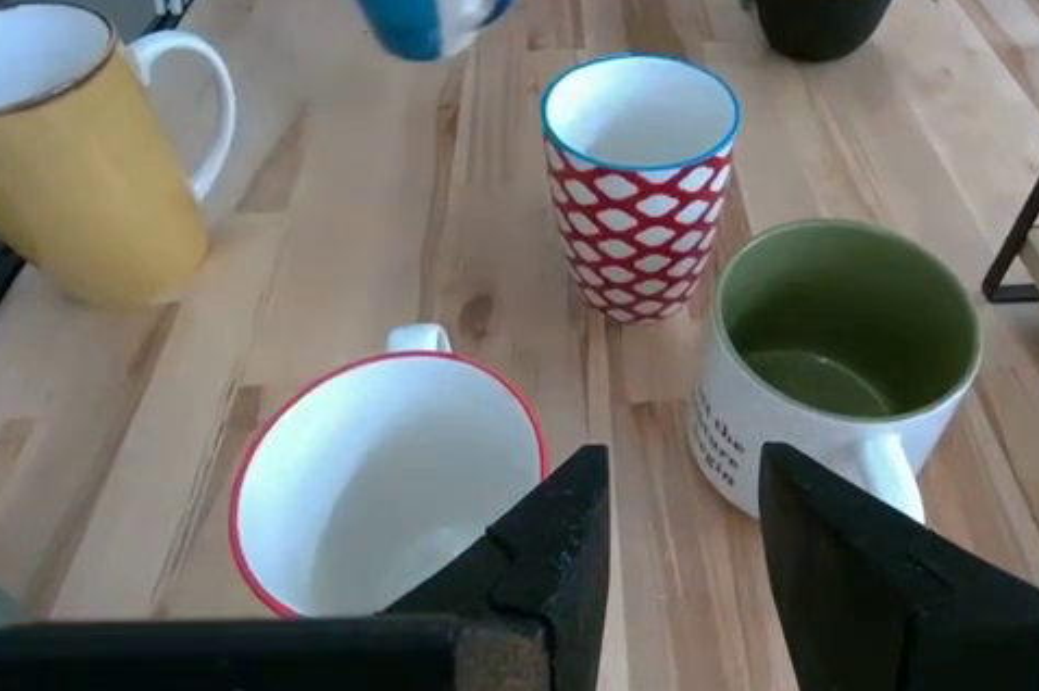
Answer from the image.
Compare the depth of the red-patterned mug @ (640, 179) and the olive-lined mug @ (840, 374); which is closer to the camera?
The red-patterned mug
Sanity check: how long is the red-patterned mug @ (640, 179) really? Answer in cm.
12.3 centimetres
How far do you reckon the red-rimmed mug @ (383, 494) is from the cream-yellow mug @ (46, 157)? Answer in cm.
20.6 centimetres
